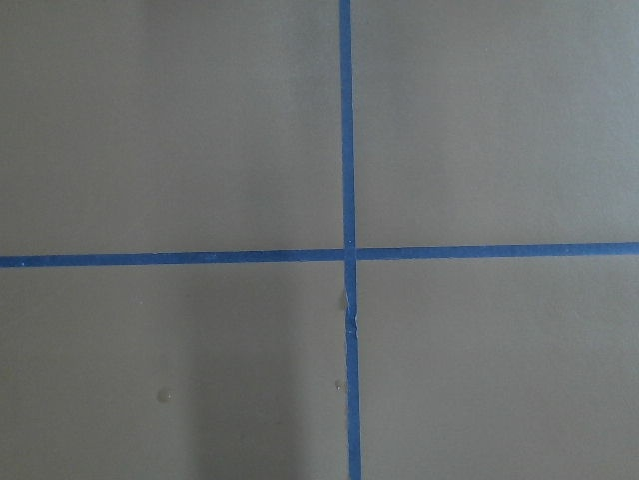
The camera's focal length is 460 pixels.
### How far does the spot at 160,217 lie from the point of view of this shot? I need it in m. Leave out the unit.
0.405

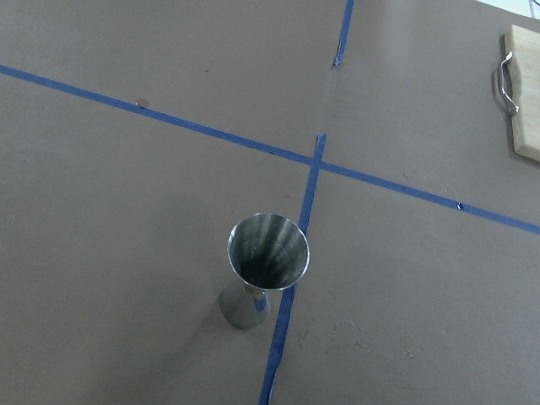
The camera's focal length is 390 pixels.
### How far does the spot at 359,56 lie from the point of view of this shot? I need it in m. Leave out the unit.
0.502

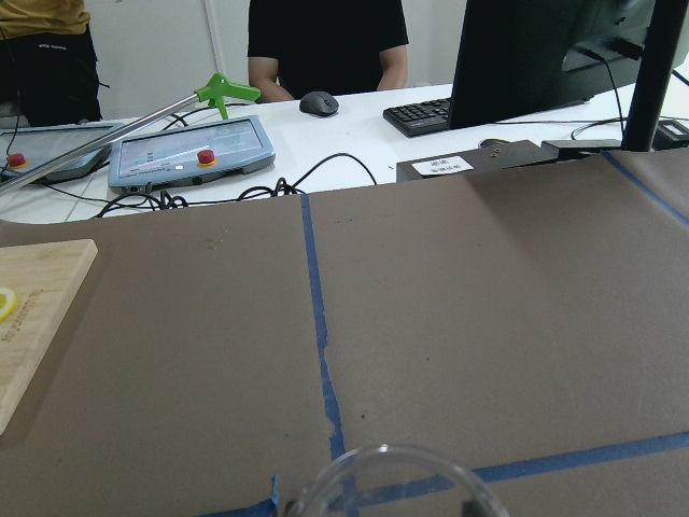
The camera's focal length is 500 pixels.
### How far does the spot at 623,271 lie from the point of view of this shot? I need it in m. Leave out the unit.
0.467

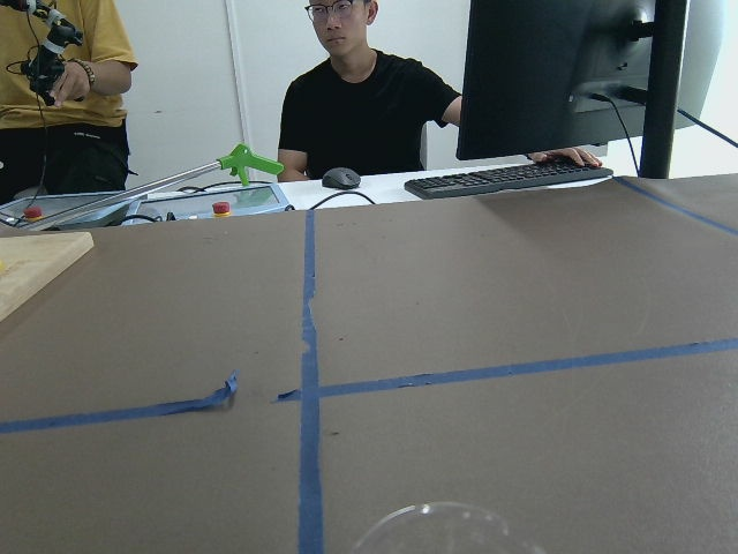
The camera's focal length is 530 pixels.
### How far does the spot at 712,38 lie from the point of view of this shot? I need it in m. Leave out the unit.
0.852

